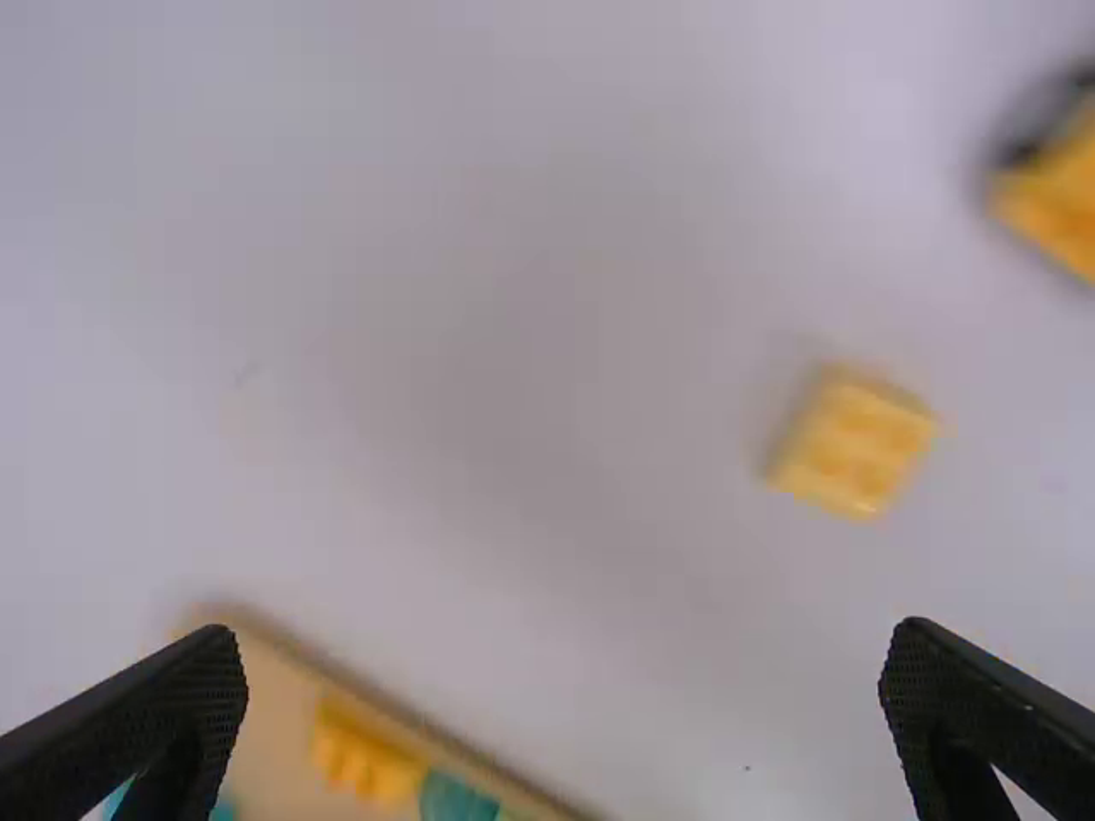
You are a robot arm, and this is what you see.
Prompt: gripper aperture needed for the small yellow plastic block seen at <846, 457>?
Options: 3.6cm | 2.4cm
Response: 3.6cm

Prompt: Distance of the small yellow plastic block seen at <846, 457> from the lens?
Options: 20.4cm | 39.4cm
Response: 20.4cm

